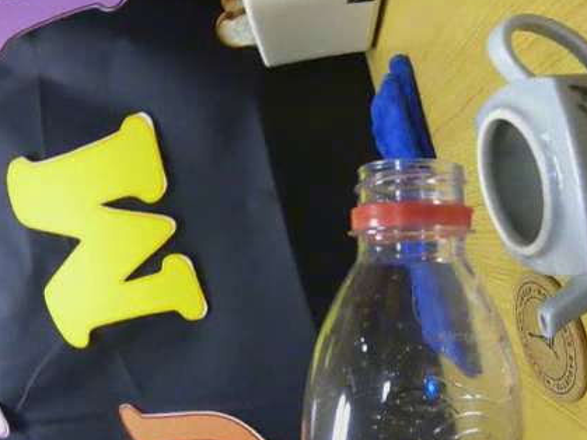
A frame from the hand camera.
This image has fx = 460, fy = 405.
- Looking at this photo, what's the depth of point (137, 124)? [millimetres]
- Around 620 mm.
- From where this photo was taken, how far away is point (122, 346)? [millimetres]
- Around 666 mm.
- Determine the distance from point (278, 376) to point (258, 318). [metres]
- Around 0.102 m.
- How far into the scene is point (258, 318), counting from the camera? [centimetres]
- Around 61.5 cm.
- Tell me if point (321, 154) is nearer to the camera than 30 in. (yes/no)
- Yes.
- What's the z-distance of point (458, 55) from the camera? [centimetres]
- Around 28.4 cm.
